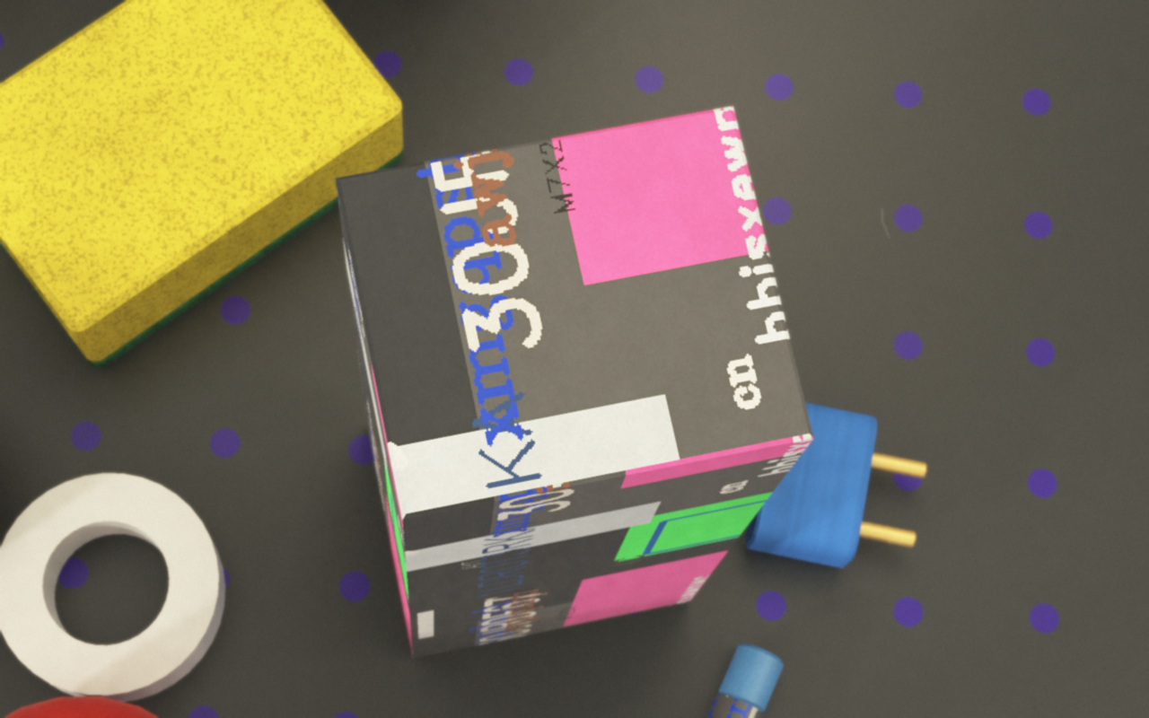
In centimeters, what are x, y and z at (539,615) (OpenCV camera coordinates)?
(-0.9, 6.4, 55.9)

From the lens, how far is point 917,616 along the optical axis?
601 millimetres

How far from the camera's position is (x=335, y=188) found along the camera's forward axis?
0.605m

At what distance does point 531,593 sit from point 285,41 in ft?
0.549

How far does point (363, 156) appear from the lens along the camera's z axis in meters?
0.598

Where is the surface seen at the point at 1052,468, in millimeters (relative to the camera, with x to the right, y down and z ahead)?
(131, 30, 614)

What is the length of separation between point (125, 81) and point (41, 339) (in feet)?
0.248

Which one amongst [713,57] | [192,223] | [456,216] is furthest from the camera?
[713,57]

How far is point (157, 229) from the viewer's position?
573mm

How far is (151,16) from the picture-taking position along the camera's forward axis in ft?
1.927

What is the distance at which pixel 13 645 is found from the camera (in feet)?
1.856

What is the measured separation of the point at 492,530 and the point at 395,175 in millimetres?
70

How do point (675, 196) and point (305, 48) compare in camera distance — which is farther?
point (305, 48)

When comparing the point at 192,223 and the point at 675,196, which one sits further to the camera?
the point at 192,223

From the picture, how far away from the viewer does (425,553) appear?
1.421ft

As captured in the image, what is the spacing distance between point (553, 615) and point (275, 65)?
6.31 inches

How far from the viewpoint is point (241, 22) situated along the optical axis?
58.9 cm

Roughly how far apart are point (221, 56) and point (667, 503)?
0.214 m

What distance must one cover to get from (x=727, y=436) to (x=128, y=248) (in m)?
0.225

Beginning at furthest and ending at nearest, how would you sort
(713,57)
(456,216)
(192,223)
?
(713,57) > (192,223) > (456,216)

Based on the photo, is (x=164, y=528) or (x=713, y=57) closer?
(x=164, y=528)

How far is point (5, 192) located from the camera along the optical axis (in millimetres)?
573

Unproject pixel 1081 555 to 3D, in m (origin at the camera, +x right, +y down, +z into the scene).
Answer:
(0.137, 0.053, 0.608)
